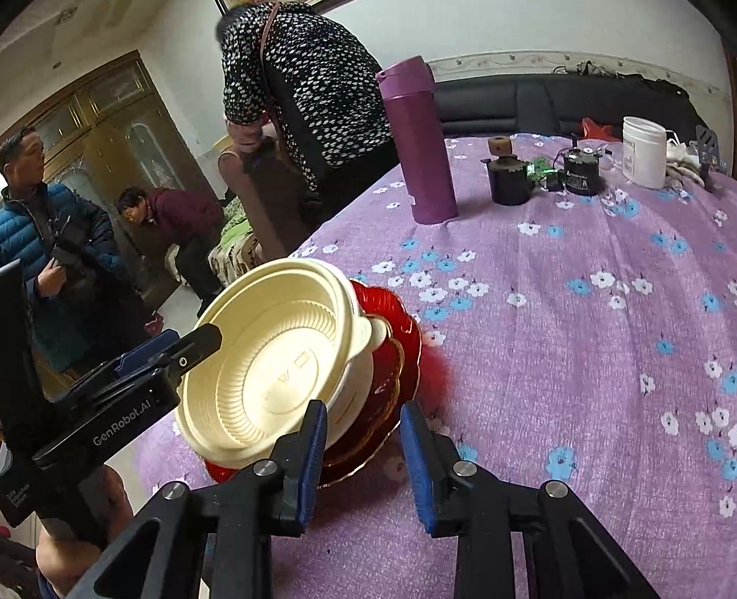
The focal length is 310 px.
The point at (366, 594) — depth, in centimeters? About 12.3 cm
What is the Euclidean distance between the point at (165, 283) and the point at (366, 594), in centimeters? About 327.4 cm
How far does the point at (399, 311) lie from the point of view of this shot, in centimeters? About 23.9 cm
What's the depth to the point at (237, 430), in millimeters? About 185 mm
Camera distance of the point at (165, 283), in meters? About 2.649 m
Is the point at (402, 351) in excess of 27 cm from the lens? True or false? False
